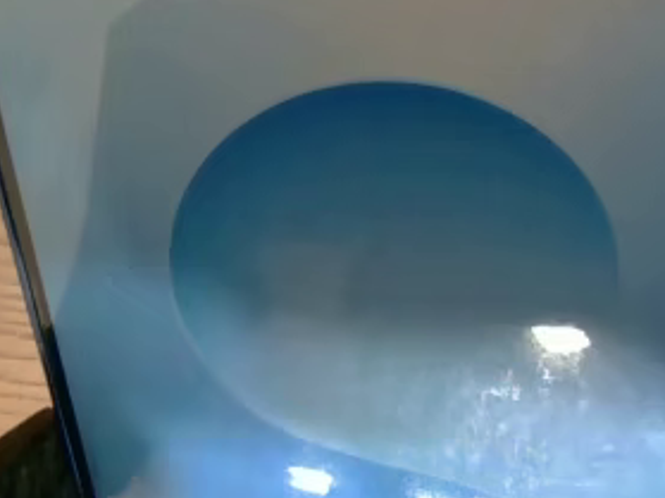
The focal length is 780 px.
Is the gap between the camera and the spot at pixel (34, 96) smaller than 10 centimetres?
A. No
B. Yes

B.

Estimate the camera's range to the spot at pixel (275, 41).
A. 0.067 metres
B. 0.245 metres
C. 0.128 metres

A.

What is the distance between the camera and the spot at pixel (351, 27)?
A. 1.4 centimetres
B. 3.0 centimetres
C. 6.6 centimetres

C.

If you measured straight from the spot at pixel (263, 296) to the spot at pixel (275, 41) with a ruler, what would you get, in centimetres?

2.6 centimetres.

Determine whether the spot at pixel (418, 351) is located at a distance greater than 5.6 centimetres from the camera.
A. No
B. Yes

B.

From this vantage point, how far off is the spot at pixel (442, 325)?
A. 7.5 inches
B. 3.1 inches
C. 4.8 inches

B.

